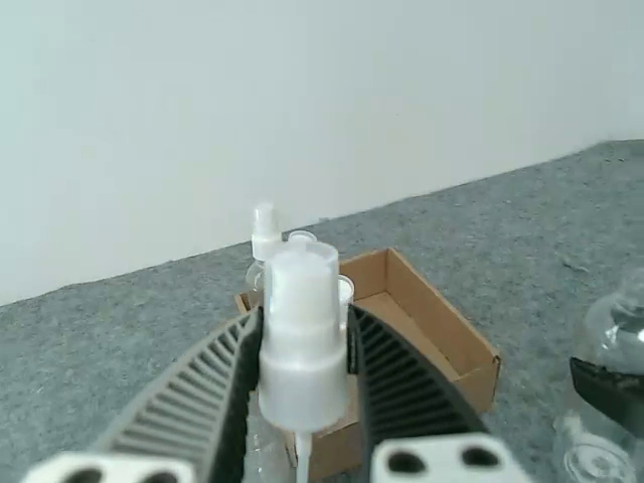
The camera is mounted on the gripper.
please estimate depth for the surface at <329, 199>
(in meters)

0.642

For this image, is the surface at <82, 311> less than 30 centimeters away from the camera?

No.

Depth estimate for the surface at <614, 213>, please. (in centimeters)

61.9

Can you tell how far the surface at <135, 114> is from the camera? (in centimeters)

47.9

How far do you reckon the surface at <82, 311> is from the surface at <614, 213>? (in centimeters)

68.1

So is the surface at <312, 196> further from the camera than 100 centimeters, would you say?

No.

